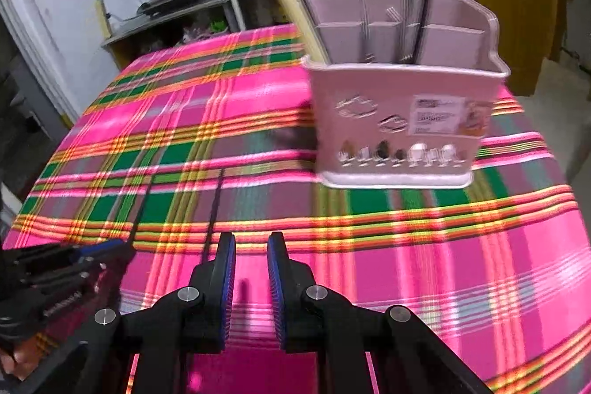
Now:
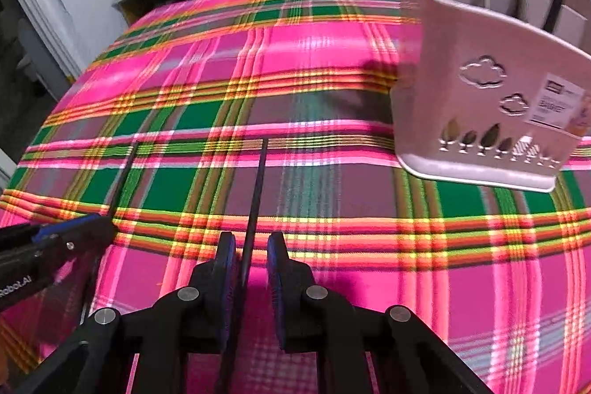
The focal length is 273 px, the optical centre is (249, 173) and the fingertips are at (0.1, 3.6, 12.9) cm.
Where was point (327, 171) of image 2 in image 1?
[263, 188]
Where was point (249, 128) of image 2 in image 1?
[212, 162]
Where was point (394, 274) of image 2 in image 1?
[307, 255]
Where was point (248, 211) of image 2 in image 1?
[208, 219]
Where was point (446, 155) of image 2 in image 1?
[350, 169]
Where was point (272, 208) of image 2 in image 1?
[225, 216]
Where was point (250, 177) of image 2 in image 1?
[211, 197]
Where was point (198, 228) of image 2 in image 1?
[175, 233]
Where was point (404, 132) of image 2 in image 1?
[320, 155]
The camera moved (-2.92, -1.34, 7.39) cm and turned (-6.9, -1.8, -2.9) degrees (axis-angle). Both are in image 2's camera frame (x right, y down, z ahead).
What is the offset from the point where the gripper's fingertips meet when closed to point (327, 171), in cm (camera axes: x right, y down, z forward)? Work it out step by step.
Same point in image 1: (263, 188)
Lens distortion: small
Corrected for the turn = (263, 188) rotated by (6.9, 1.8, 2.9) degrees = (272, 156)
Disparity in x = 272 - 327 = -55 px
Pixels from centre = 272 - 249 = 23 px
Depth = (focal length · move right - pixels from centre · move ahead) / disparity = (273 · (-2.92) - 23 · 7.39) / (-55) = (-797.16 - 169.97) / (-55) = -967.13 / (-55) = 17.6 cm
Right of the camera ≈ 5.2 cm
Down from the camera ≈ -0.2 cm
From the fingertips = (right, down, depth) - fingertips = (5.2, -0.2, 17.6) - (0.1, 3.6, 12.9) = (5.1, -3.8, 4.7) cm
Between the fingers? no
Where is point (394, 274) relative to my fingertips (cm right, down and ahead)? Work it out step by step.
Same point in image 1: (307, 255)
Lens distortion: too large to triangulate
Estimated depth ≈ 12.1 cm
Right of the camera ≈ 7.6 cm
Down from the camera ≈ 5.3 cm
From the fingertips = (right, down, depth) - fingertips = (7.6, 5.3, 12.1) - (0.1, 3.6, 12.9) = (7.5, 1.7, -0.8) cm
Between the fingers? no
